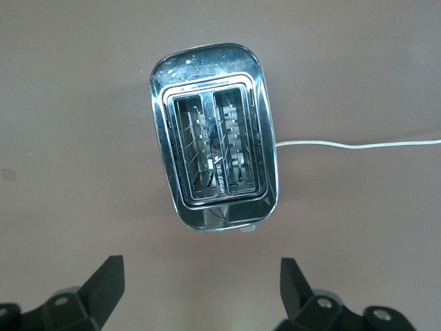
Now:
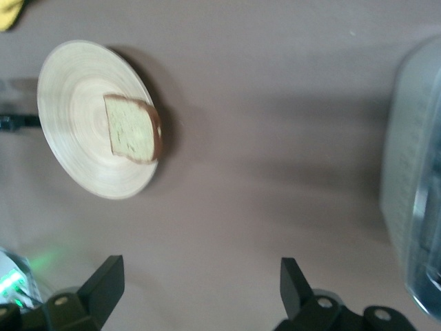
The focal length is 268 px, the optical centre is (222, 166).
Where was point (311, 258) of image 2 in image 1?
[164, 242]
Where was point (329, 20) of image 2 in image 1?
[125, 65]
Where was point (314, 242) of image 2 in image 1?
[161, 228]
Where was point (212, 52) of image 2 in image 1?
[47, 94]
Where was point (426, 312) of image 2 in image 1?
[190, 227]
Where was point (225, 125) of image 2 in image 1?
[70, 150]
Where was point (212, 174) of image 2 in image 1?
[68, 193]
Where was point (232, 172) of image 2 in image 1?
[84, 187]
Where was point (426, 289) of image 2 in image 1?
[184, 212]
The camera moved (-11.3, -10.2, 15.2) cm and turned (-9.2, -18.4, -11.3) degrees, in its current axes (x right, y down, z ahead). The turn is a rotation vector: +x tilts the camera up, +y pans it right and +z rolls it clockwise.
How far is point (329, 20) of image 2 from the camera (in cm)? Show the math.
Match in image 1: (125, 65)
Lens distortion: small
With the camera's turn undone = (125, 65) rotated by (9.2, 18.4, 11.3) degrees = (237, 9)
Disparity in x = 237 - 329 = -92 px
Pixels from centre = 237 - 222 = 15 px
Depth = (focal length * move right - pixels from centre * move ahead) / disparity = (268 * (-11.3) - 15 * 15.2) / (-92) = (-3028.4 - 228) / (-92) = -3256.4 / (-92) = 35.4 cm
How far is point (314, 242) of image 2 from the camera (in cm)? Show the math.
Match in image 1: (161, 228)
Lens distortion: small
With the camera's turn undone = (161, 228) rotated by (9.2, 18.4, 11.3) degrees = (242, 179)
Disparity in x = 242 - 314 = -72 px
Pixels from centre = 242 - 222 = 20 px
Depth = (focal length * move right - pixels from centre * move ahead) / disparity = (268 * (-11.3) - 20 * 15.2) / (-72) = (-3028.4 - 304) / (-72) = -3332.4 / (-72) = 46.3 cm
